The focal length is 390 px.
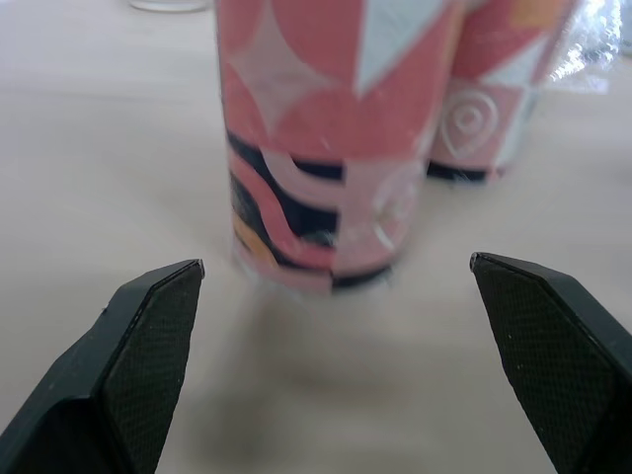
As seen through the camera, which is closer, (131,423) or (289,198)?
(131,423)

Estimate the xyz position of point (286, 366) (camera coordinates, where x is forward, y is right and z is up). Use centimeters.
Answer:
(10.8, -0.8, -3.6)

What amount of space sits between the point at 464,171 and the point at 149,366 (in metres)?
0.178

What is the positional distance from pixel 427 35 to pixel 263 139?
48 mm

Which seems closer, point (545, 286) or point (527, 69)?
point (545, 286)

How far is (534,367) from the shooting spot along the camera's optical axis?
75mm

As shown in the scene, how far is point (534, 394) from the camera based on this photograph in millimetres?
75

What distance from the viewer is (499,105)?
179 millimetres

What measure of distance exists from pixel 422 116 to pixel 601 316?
0.064m

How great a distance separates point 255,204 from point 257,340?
41 millimetres

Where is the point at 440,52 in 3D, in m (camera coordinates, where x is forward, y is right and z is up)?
(0.097, 0.031, 0.047)

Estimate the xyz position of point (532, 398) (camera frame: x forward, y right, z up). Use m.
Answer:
(0.076, 0.043, -0.032)

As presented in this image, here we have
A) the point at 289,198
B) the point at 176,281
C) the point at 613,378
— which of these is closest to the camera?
the point at 613,378

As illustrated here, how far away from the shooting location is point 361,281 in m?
0.134

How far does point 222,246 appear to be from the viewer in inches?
5.66

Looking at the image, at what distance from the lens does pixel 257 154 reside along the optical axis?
0.354ft

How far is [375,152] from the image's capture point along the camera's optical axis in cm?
10.3

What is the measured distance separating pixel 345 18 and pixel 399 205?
5.7 cm

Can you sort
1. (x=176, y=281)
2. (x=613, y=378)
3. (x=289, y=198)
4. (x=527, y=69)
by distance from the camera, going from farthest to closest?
1. (x=527, y=69)
2. (x=289, y=198)
3. (x=176, y=281)
4. (x=613, y=378)

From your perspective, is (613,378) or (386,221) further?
(386,221)

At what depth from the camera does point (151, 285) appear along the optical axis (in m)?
0.077

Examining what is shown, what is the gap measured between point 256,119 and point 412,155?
45 mm

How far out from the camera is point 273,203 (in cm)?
11.5
